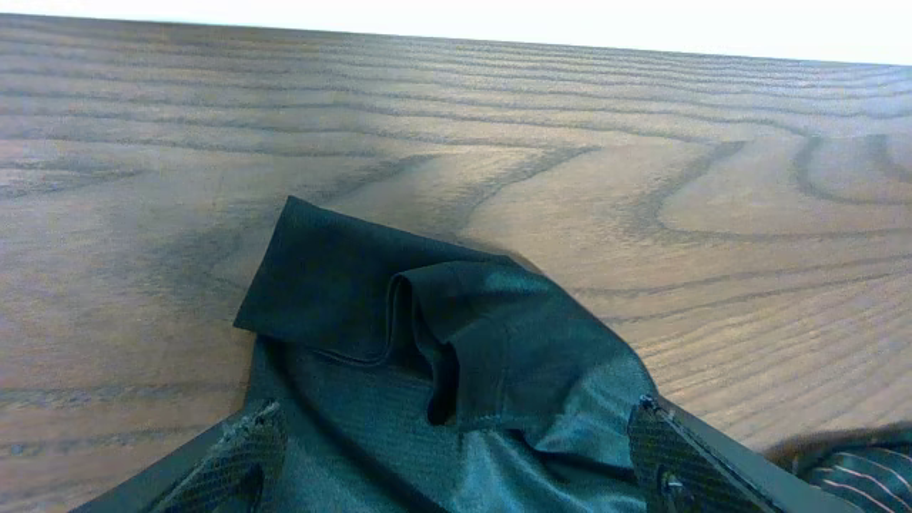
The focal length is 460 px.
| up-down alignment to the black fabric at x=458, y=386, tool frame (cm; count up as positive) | -3 |
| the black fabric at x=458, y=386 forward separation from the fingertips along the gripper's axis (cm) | 4 |
